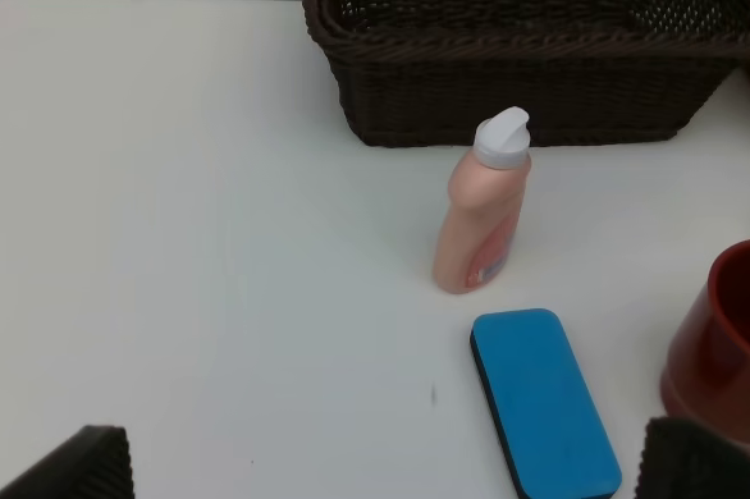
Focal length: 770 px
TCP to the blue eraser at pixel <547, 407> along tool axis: 24 cm
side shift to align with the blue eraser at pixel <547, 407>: right by 9 cm
